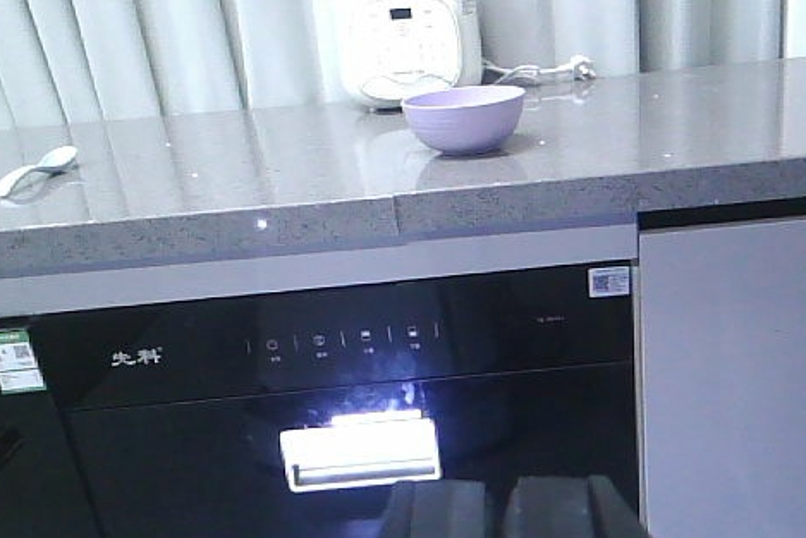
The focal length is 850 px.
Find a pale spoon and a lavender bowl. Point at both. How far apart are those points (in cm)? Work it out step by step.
Pale spoon: at (61, 157), depth ≈ 102.4 cm
Lavender bowl: at (463, 117), depth ≈ 86.7 cm
Offset across the image ≈ 48.6 cm
Depth offset = 102.4 - 86.7 = 15.7 cm
Total distance = sqrt(offset across the image^2 + depth offset^2) = sqrt(48.6^2 + 15.7^2) = 51.1 cm
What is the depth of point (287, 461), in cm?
91.5
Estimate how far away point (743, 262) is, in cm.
83.1
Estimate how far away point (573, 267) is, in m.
0.835
